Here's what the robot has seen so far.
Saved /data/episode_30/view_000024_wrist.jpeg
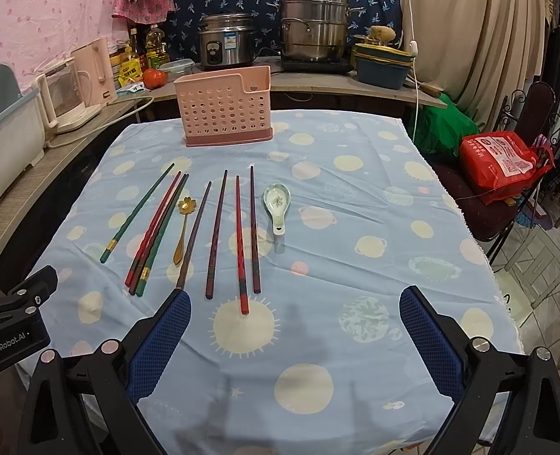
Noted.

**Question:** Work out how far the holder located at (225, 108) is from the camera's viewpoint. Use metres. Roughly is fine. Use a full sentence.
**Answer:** The camera is separated from the holder located at (225, 108) by 0.45 m.

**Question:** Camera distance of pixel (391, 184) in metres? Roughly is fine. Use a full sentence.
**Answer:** The z-distance from the camera to pixel (391, 184) is 0.39 m.

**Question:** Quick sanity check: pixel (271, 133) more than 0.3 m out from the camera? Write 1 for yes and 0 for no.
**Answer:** 1

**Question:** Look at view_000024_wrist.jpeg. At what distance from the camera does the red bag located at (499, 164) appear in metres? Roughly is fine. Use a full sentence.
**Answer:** The distance between the lens and the red bag located at (499, 164) is 0.70 m.

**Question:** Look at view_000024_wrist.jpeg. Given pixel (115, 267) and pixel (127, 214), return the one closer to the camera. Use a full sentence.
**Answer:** Out of pixel (115, 267) and pixel (127, 214), closest to the camera is pixel (115, 267).

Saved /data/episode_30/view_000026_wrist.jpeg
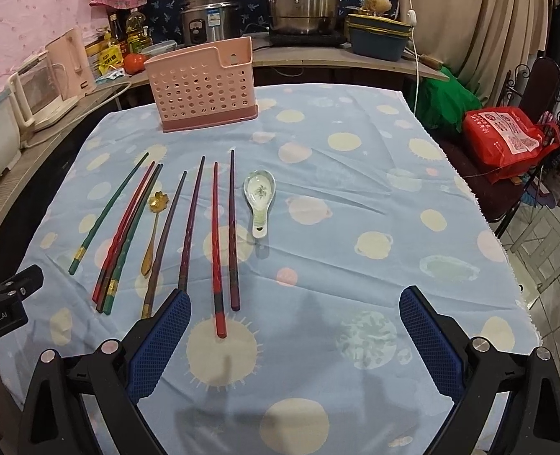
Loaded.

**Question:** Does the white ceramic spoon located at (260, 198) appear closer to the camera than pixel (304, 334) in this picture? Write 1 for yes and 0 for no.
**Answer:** 0

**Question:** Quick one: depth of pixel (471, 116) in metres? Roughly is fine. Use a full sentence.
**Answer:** In this image, the depth of pixel (471, 116) is roughly 0.72 m.

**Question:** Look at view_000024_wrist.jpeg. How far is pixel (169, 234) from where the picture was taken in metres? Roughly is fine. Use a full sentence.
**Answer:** Measured from the camera, pixel (169, 234) is 0.33 m away.

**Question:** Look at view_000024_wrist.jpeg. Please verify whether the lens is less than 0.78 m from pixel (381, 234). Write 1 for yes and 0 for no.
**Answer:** 1

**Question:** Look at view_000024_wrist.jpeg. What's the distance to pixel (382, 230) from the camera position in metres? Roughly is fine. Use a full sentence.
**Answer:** The distance from the camera to pixel (382, 230) is 0.32 m.

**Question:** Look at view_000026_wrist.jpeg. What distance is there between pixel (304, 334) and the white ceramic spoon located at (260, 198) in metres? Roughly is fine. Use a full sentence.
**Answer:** Measured point to point, pixel (304, 334) and the white ceramic spoon located at (260, 198) are 0.16 m apart.

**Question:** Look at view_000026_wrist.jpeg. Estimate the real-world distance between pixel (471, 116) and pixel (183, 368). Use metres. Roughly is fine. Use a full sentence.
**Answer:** The segment joining pixel (471, 116) and pixel (183, 368) has a length of 1.11 m.

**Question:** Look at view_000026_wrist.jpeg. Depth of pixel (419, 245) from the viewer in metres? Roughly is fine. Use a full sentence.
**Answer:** Along the camera's viewing axis, pixel (419, 245) is 0.24 m out.

